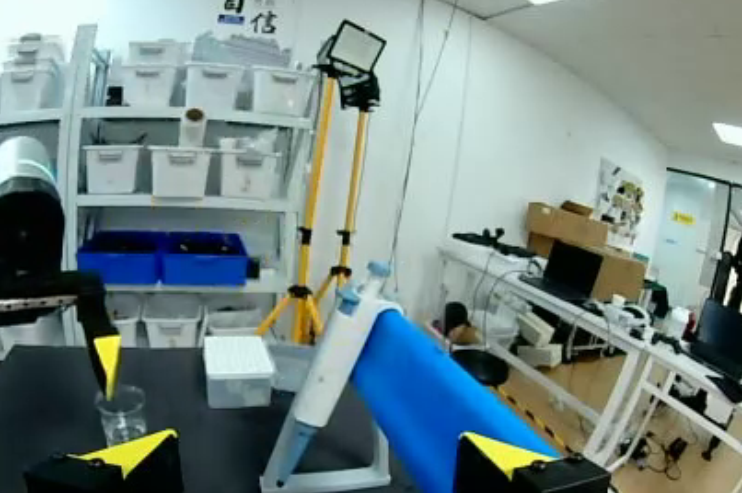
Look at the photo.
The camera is 36.6 cm above the tabletop.
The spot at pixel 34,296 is 26.7 cm above the tabletop.
